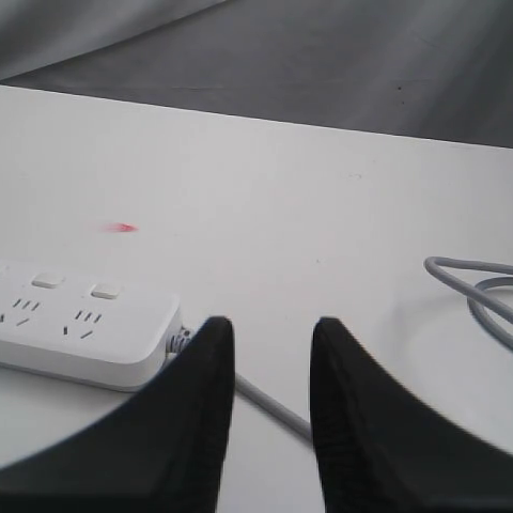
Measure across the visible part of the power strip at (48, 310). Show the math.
Physical span ≈ 6.9 cm
Opposite edges: (36, 372), (56, 270)
Apparent span = √((56 - 36)² + (372 - 270)²) = 104 px
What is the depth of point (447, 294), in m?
0.413
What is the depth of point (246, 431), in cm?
30.3
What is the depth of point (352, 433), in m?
0.075
